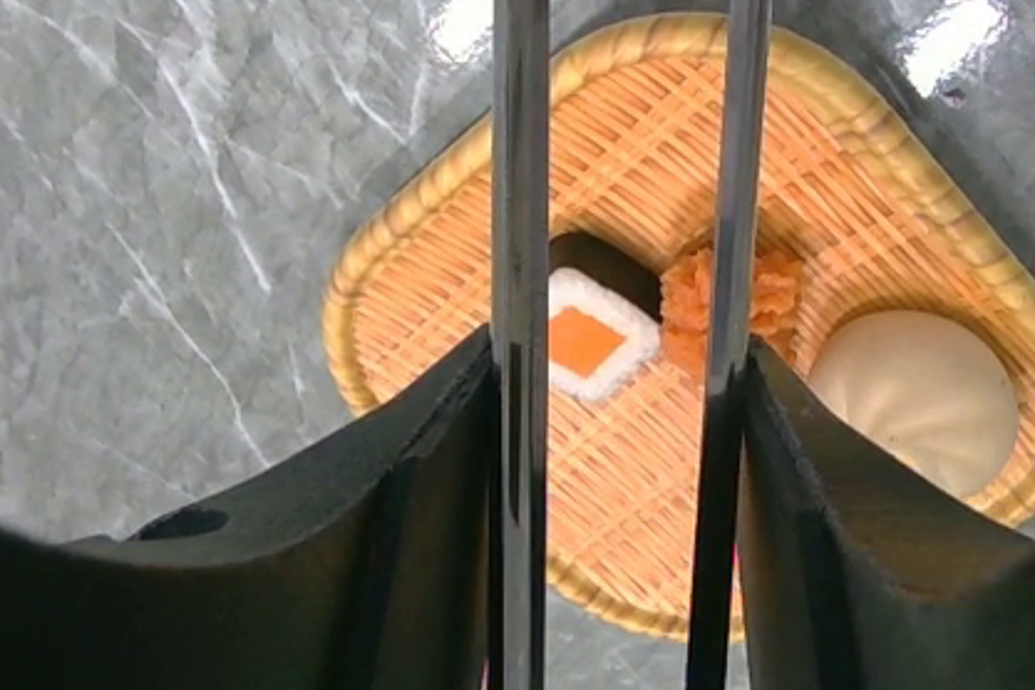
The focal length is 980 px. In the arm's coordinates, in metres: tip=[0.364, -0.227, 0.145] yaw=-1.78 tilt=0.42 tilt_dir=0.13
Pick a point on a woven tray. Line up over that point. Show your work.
Woven tray: at (857, 199)
Where the gripper would land: (711, 95)
Offset right in the image ~ 0.040 m
Offset up in the image ~ -0.027 m
Image right, in the arm's axes = (cos(yaw), sin(yaw)) = (cos(-1.78), sin(-1.78)) = (-0.208, -0.978)
Image up, in the arm's axes = (-sin(yaw), cos(yaw)) = (0.978, -0.208)
Move = offset right * image right + offset up * image up = 0.040 * (-0.208, -0.978) + (-0.027) * (0.978, -0.208) = (-0.035, -0.034) m
New position = tip + move = (0.364, -0.227) + (-0.035, -0.034) = (0.329, -0.261) m
Distance to move = sqrt((-0.035)**2 + (-0.034)**2) = 0.049 m
Lined up before moving (within 0.02 m)? 0.049 >= 0.02, so no
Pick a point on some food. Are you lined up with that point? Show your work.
Food: at (912, 380)
Where the gripper would land: (711, 95)
Offset right in the image ~ 0.057 m
Offset up in the image ~ -0.069 m
Image right, in the arm's axes = (cos(yaw), sin(yaw)) = (cos(-1.78), sin(-1.78)) = (-0.208, -0.978)
Image up, in the arm's axes = (-sin(yaw), cos(yaw)) = (0.978, -0.208)
Move = offset right * image right + offset up * image up = 0.057 * (-0.208, -0.978) + (-0.069) * (0.978, -0.208) = (-0.079, -0.041) m
New position = tip + move = (0.364, -0.227) + (-0.079, -0.041) = (0.285, -0.268) m
Distance to move = sqrt((-0.079)**2 + (-0.041)**2) = 0.089 m
Lined up (within 0.02 m)? 0.089 >= 0.02, so no
